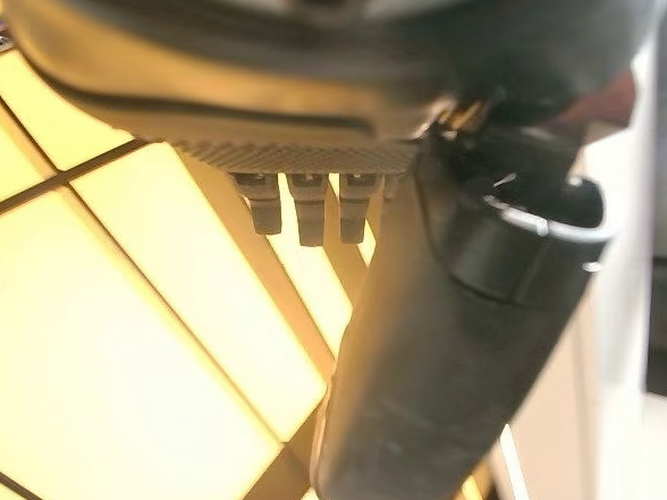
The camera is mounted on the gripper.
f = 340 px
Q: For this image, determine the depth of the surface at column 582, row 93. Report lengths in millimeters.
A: 46
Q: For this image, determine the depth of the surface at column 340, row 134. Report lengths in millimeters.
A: 64
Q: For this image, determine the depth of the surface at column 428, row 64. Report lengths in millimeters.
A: 48
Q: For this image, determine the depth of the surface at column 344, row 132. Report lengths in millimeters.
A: 62
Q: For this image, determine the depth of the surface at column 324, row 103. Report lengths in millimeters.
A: 55
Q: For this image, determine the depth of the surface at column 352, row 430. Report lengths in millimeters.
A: 80
